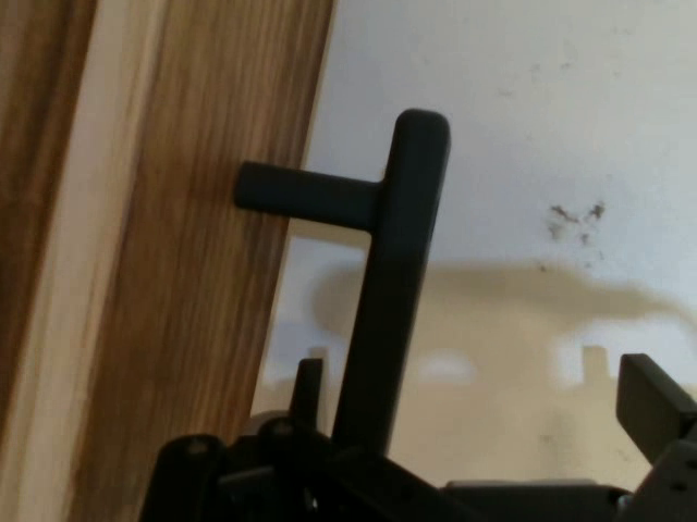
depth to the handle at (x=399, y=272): 17.3 centimetres.
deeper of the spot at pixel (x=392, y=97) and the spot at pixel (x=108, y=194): The spot at pixel (x=392, y=97).
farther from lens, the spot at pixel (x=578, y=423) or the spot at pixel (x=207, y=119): The spot at pixel (x=578, y=423).
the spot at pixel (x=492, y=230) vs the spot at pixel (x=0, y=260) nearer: The spot at pixel (x=0, y=260).
